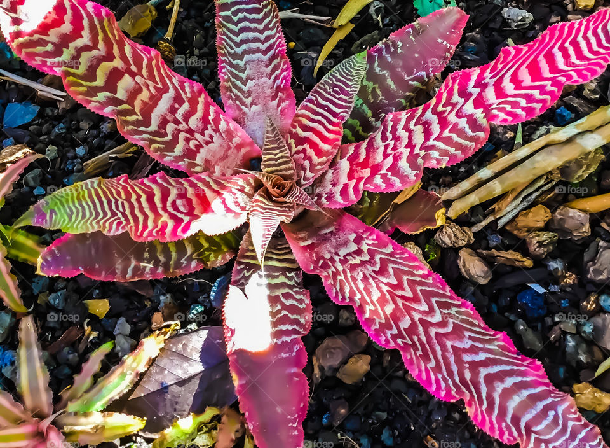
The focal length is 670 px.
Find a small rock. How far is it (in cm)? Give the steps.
Position in the image: (529, 221)
Edge pixels: (509, 231), (549, 210)
Span in the image = sqrt((549 - 509)^2 + (231 - 210)^2) = 45 px
Physical span: about 2.2 cm
Depth = focal length * physical span / span in the image = 670 * 2.2 / 45 = 32.8 cm
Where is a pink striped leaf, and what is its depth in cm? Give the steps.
Position in the image: (146, 207)
Edge pixels: (14, 224), (249, 201)
Span in the image = sqrt((249 - 14)^2 + (224 - 201)^2) = 236 px
Physical span: about 10.2 cm
Depth = focal length * physical span / span in the image = 670 * 10.2 / 236 = 29.0 cm
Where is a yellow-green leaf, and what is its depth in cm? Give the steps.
Position in the image: (122, 373)
Edge pixels: (68, 412), (178, 324)
Span in the image = sqrt((178 - 68)^2 + (412 - 324)^2) = 141 px
Physical span: about 6.7 cm
Depth = focal length * physical span / span in the image = 670 * 6.7 / 141 = 31.8 cm
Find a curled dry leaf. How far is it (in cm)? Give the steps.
Position in the image: (506, 258)
Edge pixels: (476, 252), (533, 263)
Span in the image = sqrt((533 - 476)^2 + (263 - 252)^2) = 58 px
Physical span: about 2.9 cm
Depth = focal length * physical span / span in the image = 670 * 2.9 / 58 = 33.5 cm
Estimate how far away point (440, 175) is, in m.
0.349
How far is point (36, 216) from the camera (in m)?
0.265
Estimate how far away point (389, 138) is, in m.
0.296
